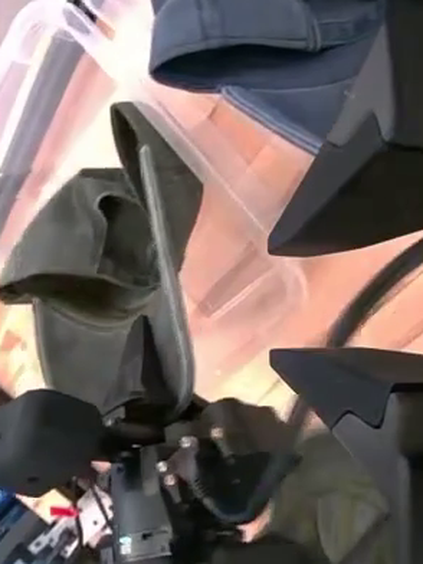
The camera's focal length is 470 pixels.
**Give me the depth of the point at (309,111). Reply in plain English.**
About 0.253 m from the camera.

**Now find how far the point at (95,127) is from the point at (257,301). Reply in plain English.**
0.230 m or so.

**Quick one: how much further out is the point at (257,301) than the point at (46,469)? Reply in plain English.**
About 0.271 m.

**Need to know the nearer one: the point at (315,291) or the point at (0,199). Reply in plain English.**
The nearer one is the point at (315,291).

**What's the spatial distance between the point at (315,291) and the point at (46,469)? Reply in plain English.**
Somewhere around 0.310 m.

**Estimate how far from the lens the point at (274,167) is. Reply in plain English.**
It's 0.422 m away.

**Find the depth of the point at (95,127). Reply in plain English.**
The depth is 0.468 m.

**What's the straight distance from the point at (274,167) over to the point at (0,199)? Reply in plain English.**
Estimated: 0.308 m.

